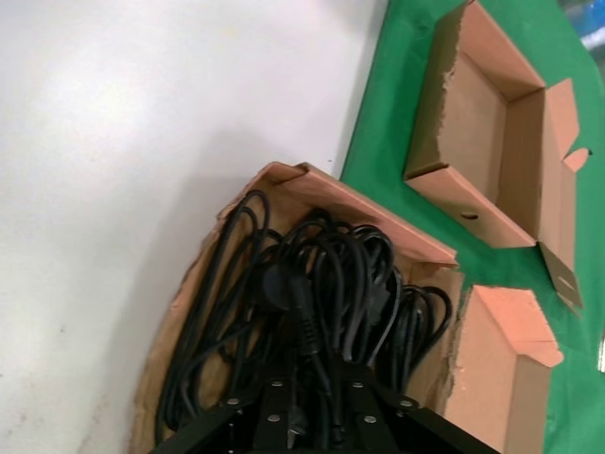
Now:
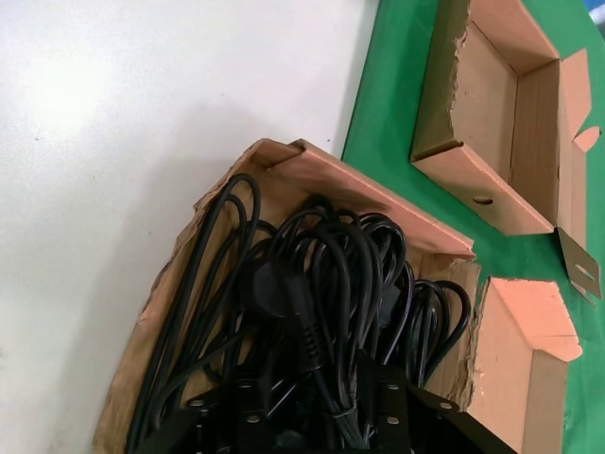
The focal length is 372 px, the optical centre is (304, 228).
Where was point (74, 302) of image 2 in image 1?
[117, 291]
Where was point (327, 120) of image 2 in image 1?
[329, 143]
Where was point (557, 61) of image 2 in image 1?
[543, 89]
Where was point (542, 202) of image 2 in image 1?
[526, 218]
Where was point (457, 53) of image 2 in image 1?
[445, 85]
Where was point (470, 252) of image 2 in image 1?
[453, 261]
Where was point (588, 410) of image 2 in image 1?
[571, 415]
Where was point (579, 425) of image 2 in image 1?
[561, 427]
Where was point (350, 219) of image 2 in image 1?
[346, 230]
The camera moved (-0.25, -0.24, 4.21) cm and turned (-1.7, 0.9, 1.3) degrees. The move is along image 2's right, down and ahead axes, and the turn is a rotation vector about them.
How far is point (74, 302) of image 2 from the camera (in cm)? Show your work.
In image 1: (117, 291)
Lens distortion: small
Without the rotation = (117, 291) rotated by (1.7, -0.9, -1.3) degrees = (112, 284)
Disparity in x = 112 − 74 = 38 px
Pixels from centre = 112 − 304 = -192 px
Depth = (focal length × move right − pixels from centre × move ahead) ÷ disparity = (372 × (-0.25) − (-192) × 4.21) ÷ 38 = (-93 − (-808.32)) ÷ 38 = 715.32 ÷ 38 = 18.8 cm
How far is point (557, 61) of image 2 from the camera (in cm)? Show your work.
In image 1: (543, 89)
Lens distortion: small
Without the rotation = (543, 89) rotated by (1.7, -0.9, -1.3) degrees = (534, 72)
Disparity in x = 534 − 557 = -23 px
Pixels from centre = 534 − 304 = 230 px
Depth = (focal length × move right − pixels from centre × move ahead) ÷ disparity = (372 × (-0.25) − 230 × 4.21) ÷ (-23) = (-93 − 968.3) ÷ (-23) = -1061.3 ÷ (-23) = 46.1 cm
